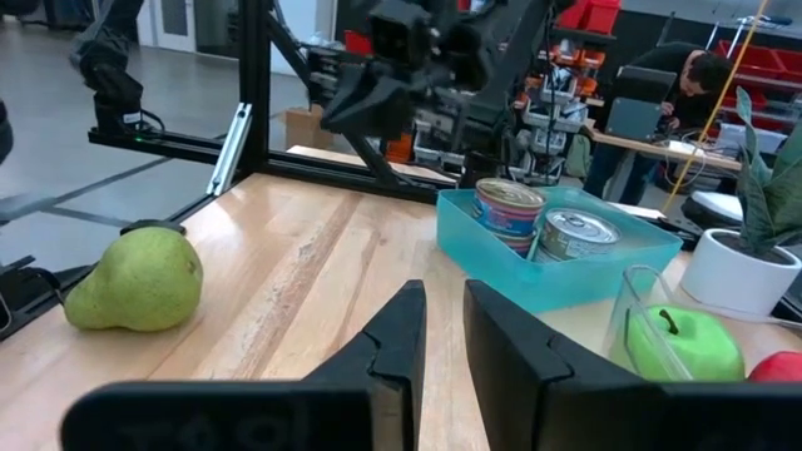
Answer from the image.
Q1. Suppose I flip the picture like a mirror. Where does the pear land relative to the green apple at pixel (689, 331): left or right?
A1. right

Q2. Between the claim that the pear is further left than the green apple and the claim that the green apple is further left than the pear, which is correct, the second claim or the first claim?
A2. the first claim

